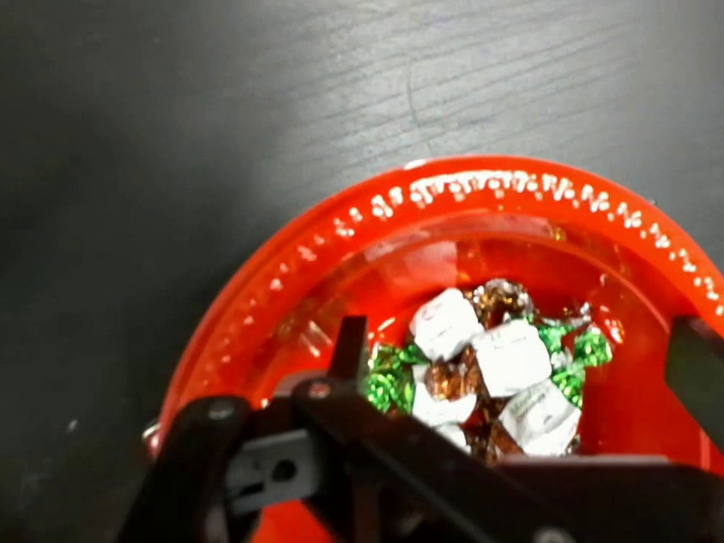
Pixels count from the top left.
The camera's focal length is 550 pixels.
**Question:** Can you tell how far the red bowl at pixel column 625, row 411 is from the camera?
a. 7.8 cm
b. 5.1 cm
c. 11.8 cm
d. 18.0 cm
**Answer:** d

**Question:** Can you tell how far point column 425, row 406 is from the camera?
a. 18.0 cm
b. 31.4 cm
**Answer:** a

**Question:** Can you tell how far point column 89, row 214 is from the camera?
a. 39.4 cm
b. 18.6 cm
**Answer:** b

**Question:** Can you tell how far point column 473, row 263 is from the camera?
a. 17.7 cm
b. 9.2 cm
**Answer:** a

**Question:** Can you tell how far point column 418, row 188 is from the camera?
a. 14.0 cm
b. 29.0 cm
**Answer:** a

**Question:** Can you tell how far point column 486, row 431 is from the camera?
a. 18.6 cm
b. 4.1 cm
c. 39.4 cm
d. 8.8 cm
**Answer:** a

